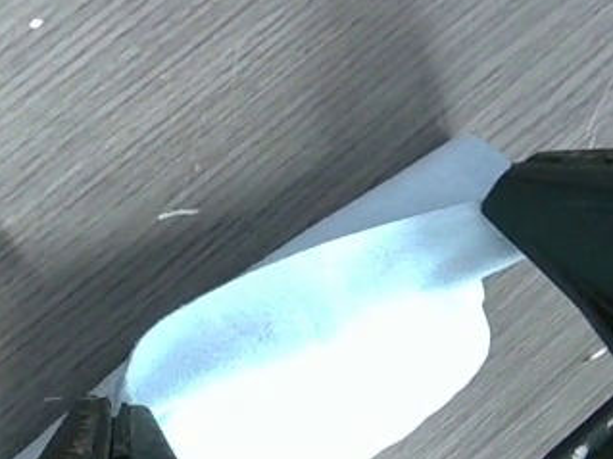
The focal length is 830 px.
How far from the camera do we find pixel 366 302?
0.17m

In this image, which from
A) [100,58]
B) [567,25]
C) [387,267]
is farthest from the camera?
[567,25]

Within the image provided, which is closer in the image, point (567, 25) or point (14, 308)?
point (14, 308)

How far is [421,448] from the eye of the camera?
0.26m

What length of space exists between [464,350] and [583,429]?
0.14 m

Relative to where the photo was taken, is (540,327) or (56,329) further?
(540,327)

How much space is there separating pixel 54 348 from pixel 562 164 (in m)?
0.11

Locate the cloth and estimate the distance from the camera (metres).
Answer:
(325, 354), 0.176 metres

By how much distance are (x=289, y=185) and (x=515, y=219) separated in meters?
0.05

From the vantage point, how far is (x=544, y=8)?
22.1cm

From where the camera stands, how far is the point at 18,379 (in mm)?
166

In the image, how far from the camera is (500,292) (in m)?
0.26

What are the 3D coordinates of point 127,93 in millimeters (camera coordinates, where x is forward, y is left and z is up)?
(160, 34, 26)

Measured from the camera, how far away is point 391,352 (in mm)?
187

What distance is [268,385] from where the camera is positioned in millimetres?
171

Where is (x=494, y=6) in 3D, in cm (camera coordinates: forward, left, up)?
(21.1, -4.2, 5.1)

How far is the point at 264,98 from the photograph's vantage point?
0.18 metres

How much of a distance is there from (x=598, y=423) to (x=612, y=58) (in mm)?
139
